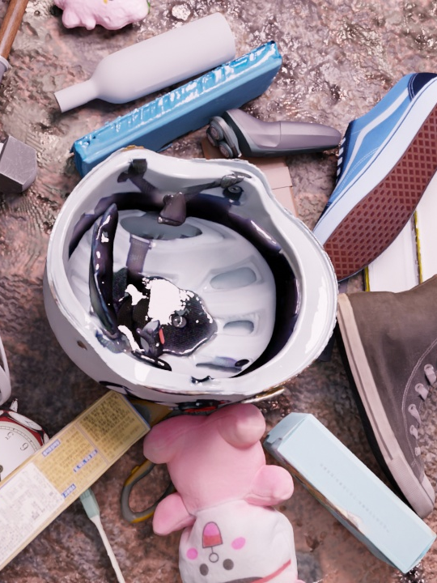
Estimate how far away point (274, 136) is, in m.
0.764
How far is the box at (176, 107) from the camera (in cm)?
76.6
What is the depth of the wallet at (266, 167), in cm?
80.2
